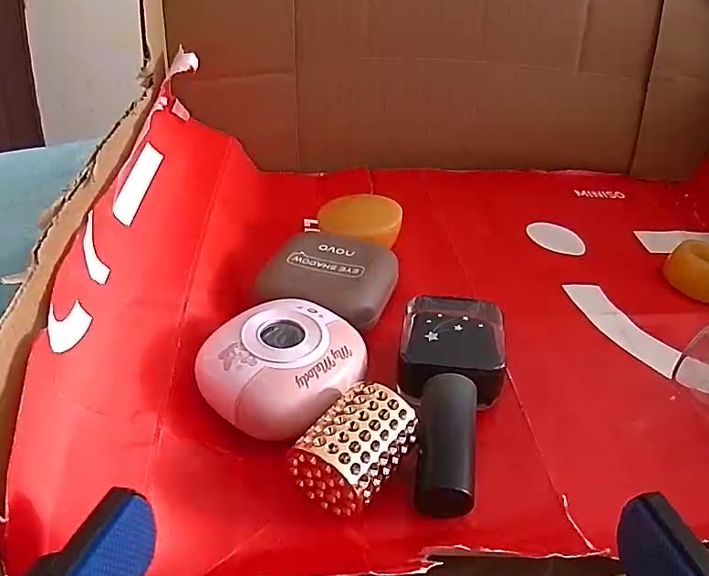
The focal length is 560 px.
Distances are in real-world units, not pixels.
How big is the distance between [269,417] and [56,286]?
7.2 centimetres

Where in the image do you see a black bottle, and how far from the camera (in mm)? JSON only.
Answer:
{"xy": [448, 385], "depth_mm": 165}

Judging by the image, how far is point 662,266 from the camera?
26.3cm

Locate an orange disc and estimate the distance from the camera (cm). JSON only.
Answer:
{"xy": [361, 218], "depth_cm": 24.6}

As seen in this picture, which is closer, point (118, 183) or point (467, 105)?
point (118, 183)

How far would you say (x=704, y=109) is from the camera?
1.025 ft

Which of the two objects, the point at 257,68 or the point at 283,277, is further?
the point at 257,68

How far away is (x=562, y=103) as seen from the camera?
31.1cm

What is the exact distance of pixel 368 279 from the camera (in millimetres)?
207

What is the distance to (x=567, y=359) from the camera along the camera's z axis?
19.9 centimetres

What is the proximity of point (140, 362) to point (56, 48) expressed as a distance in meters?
1.388

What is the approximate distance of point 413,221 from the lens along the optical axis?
279 millimetres

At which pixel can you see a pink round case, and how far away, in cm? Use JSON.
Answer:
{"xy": [279, 367], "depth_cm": 15.9}

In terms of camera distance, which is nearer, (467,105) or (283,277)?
(283,277)

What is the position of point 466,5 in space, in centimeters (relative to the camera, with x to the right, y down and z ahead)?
(5.8, -15.4, 27.4)

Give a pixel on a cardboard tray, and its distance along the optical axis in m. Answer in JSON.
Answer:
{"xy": [462, 47], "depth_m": 0.289}

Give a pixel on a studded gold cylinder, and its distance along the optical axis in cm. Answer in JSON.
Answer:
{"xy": [354, 449], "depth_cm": 13.8}

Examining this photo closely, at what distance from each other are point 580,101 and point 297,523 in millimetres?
287

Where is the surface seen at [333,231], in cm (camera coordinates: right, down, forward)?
(-0.9, -2.4, 23.9)

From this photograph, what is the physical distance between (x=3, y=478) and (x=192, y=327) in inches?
3.86

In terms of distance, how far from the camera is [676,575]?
74 mm

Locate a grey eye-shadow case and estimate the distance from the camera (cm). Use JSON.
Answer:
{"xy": [329, 280], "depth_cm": 20.5}

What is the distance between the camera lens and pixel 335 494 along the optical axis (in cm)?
14.0
